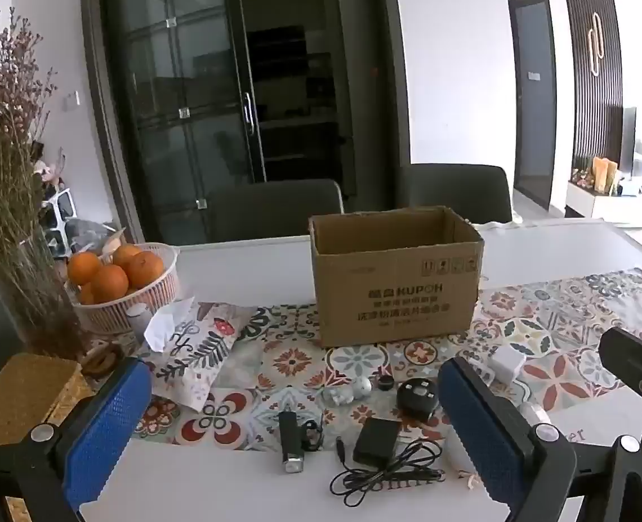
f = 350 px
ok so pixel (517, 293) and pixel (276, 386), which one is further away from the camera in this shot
pixel (517, 293)

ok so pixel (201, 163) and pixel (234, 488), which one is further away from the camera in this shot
pixel (201, 163)

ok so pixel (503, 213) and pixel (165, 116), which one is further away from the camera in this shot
pixel (165, 116)

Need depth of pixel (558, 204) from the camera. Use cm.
261.0 cm, roughly.

